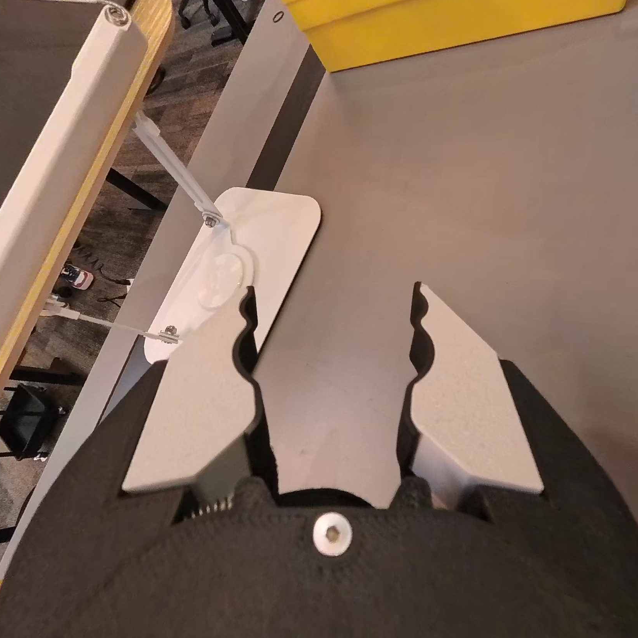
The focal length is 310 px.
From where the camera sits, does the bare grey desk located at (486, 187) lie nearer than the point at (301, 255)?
Yes
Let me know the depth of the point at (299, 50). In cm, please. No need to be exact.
40 cm
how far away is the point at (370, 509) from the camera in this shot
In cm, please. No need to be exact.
5 cm
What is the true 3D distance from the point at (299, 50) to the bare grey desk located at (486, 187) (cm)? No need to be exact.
34 cm
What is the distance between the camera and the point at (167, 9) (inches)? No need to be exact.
8 in
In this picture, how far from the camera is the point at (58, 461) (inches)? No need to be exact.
16 in
